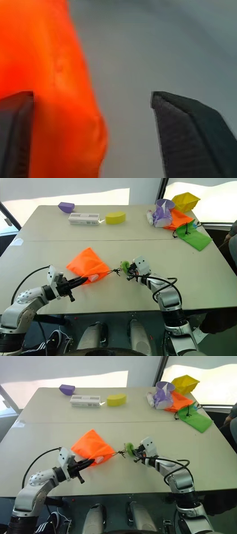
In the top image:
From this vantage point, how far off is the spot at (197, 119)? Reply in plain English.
Along the camera's viewing axis, the spot at (197, 119) is 8.3 cm out.
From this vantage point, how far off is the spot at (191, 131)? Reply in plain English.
Along the camera's viewing axis, the spot at (191, 131) is 8.2 cm out.
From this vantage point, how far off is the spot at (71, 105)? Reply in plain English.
Along the camera's viewing axis, the spot at (71, 105) is 9.9 cm out.
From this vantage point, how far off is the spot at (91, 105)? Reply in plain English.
Along the camera's viewing axis, the spot at (91, 105) is 10.2 cm out.
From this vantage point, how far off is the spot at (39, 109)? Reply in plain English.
Along the camera's viewing axis, the spot at (39, 109) is 9.9 cm out.
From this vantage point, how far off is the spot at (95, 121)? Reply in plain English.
Along the camera's viewing axis, the spot at (95, 121) is 10.0 cm out.
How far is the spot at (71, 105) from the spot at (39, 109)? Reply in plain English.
A string stretched from the spot at (71, 105) to the spot at (39, 109) would measure 0.9 cm.
